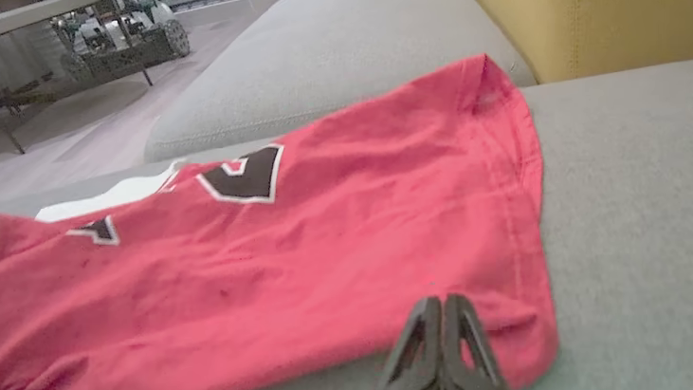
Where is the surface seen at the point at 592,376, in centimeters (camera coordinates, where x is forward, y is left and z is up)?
(15.6, -9.2, -6.8)

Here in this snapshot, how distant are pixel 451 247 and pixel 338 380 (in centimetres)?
7.7

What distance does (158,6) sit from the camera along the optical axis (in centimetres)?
317.0

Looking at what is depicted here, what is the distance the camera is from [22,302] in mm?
242

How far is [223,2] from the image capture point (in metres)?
4.075

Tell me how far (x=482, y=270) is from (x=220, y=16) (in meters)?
4.127

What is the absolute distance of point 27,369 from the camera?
223 mm

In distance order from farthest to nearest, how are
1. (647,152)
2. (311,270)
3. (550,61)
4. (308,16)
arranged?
(308,16) > (550,61) > (647,152) > (311,270)

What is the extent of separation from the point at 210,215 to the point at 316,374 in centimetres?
11.6

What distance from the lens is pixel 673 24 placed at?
1.648 feet

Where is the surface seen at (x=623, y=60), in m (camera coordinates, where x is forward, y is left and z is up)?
(0.533, -0.326, 0.163)

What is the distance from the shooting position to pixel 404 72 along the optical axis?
2.066 feet

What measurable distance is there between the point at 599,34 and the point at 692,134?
0.305m

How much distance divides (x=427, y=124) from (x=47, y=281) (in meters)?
0.237

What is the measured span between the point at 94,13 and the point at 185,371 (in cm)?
321.2

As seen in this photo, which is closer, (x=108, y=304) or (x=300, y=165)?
(x=108, y=304)

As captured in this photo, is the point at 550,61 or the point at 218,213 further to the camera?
the point at 550,61

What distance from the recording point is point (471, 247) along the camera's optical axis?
20.4 cm

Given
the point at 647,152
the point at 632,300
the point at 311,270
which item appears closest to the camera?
the point at 632,300

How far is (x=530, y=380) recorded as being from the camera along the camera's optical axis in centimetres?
15.6

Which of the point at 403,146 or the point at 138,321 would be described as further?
the point at 403,146

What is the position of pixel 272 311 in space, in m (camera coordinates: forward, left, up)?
(0.215, 0.033, -0.053)

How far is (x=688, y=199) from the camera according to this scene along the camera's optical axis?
0.219m
